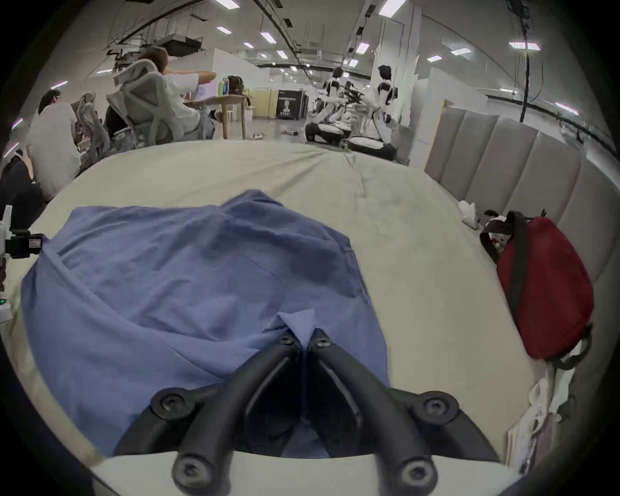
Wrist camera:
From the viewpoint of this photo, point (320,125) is 291.4 centimetres away.
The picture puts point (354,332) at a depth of 13.9 centimetres.
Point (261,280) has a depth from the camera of 16.5 centimetres.
